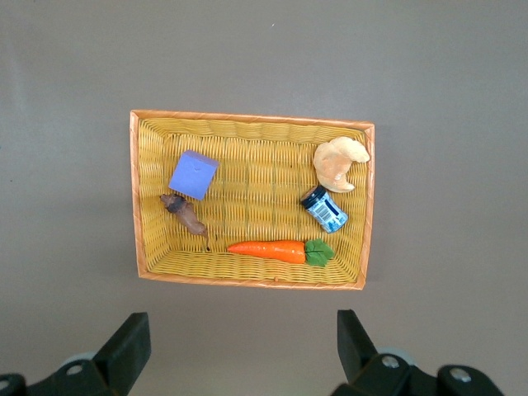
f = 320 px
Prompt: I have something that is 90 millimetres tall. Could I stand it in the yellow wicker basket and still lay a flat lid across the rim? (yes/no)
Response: No.

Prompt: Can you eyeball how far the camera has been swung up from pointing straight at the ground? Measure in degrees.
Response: Approx. 8°.

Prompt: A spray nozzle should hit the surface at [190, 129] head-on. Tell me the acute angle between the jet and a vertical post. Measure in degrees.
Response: Approx. 65°.

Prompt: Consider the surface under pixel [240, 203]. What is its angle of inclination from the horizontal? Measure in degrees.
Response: Approx. 1°.

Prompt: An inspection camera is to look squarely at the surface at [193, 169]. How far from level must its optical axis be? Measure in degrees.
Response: Approx. 86°.

